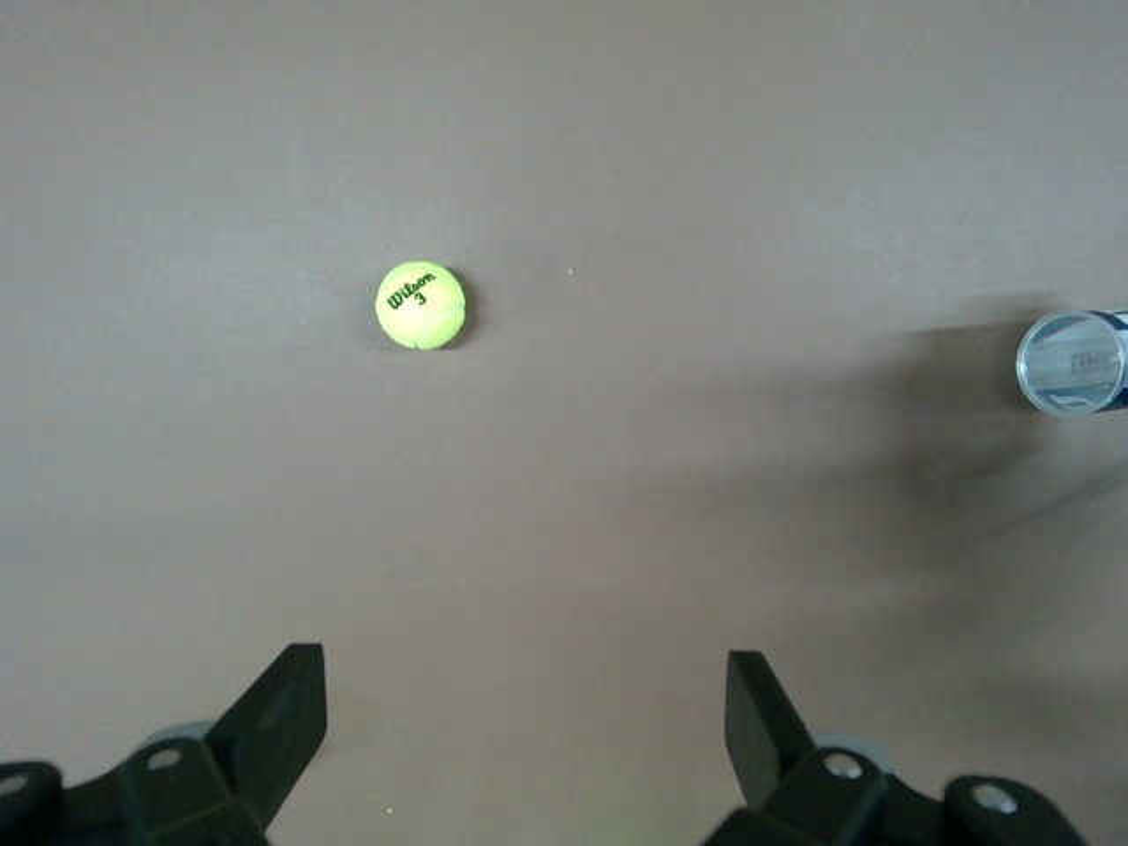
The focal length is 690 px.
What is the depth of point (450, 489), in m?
0.597
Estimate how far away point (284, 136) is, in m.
0.549
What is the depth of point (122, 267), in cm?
56.3
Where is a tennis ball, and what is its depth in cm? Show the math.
Pixel: (420, 300)
Opposite edges: (376, 304), (464, 304)
Span in pixels = 464 − 376 = 88 px
Actual span ≈ 6.7 cm
Depth = focal length × actual span ÷ span in pixels = 690 × 6.7 ÷ 88 = 52.5 cm
